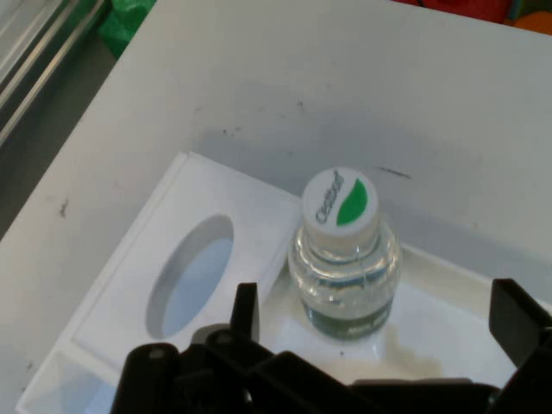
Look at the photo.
[request] From the viewpoint of this shot, is the surface at (136, 26) under 50 centimeters away?
[reply] no
[request] I'd like the distance from the camera to the bottle at pixel (345, 259).
[reply] about 23.4 centimeters
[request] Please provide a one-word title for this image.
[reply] Workspace
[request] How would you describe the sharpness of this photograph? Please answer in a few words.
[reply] Slightly soft and grainy
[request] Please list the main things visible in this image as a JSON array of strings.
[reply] ["clear bottle with a white lid", "white tray", "white panel with an oval opening", "black gripper", "white table surface", "green item in the background", "red item in the background"]
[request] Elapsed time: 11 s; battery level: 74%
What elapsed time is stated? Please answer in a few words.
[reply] 11 seconds
[request] Give me the range from the camera to the surface at (376, 138).
[reply] about 44.2 centimeters
